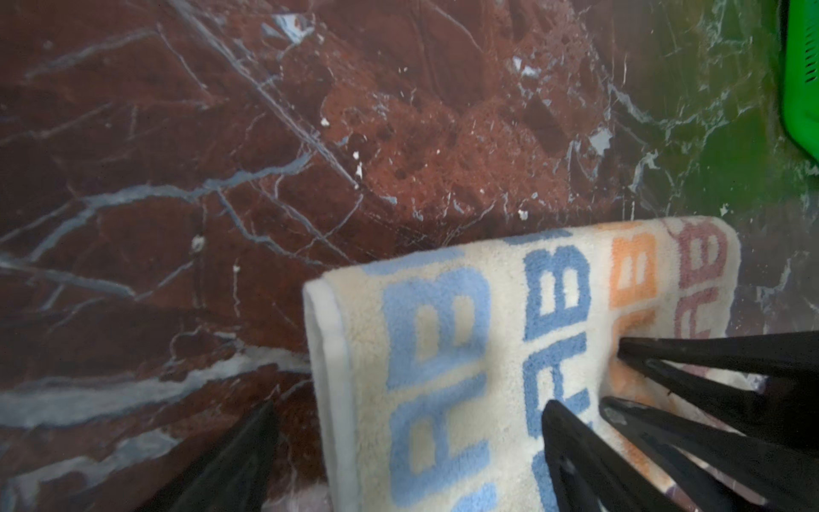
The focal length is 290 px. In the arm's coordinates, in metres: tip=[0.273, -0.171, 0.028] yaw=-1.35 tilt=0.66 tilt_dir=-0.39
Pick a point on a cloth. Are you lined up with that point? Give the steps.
Cloth: at (450, 336)
Where the gripper would land, going straight down: (405, 421)
Gap right in the picture ≈ 0.014 m
Gap up in the picture ≈ 0.026 m
Picture right, in the arm's axes = (cos(yaw), sin(yaw)) = (cos(-1.35), sin(-1.35)) = (0.219, -0.976)
Picture up, in the arm's axes = (-sin(yaw), cos(yaw)) = (0.976, 0.219)
Move = gap right · picture right + gap up · picture up = 0.014 · (0.219, -0.976) + 0.026 · (0.976, 0.219) = (0.028, -0.008) m
Goal = tip + move = (0.273, -0.171) + (0.028, -0.008) = (0.301, -0.179) m
Distance to move = √(0.028² + (-0.008)²) = 0.029 m
Lined up (within 0.02 m)? 0.029 ≥ 0.02, so no
